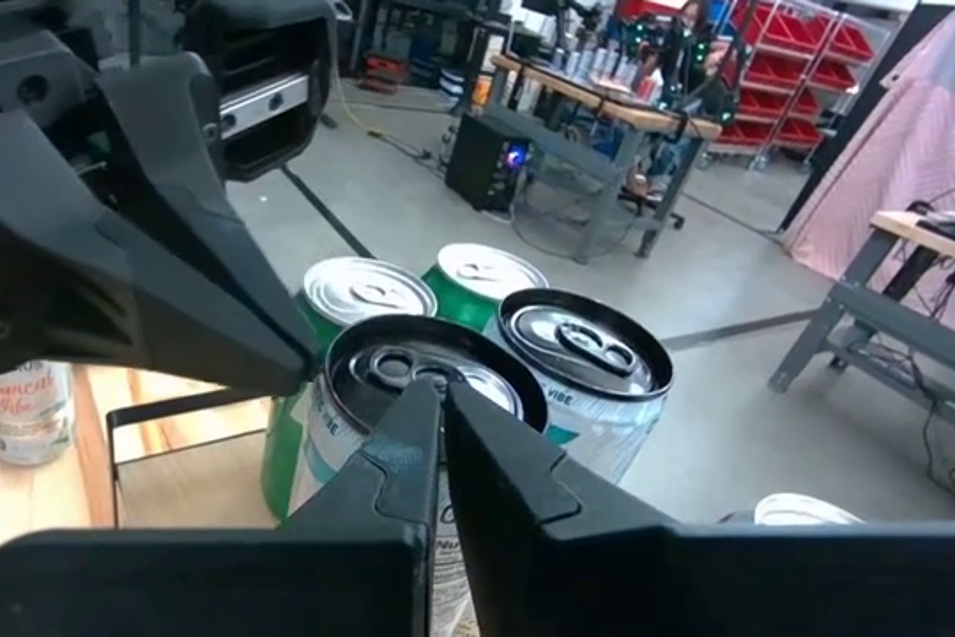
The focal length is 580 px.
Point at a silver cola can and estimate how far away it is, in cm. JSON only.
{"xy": [25, 395], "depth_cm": 39.8}
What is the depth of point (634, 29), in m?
3.278
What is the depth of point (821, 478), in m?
1.997
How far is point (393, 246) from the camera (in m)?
2.773
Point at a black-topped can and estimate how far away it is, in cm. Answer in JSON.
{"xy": [600, 363], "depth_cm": 16.1}
